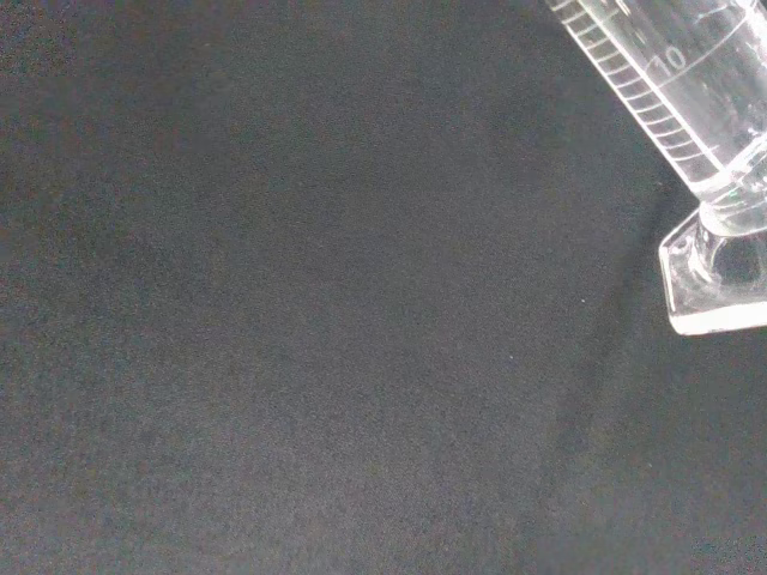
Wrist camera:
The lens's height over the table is 26.7 cm.
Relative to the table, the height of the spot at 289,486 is 0.0 cm.
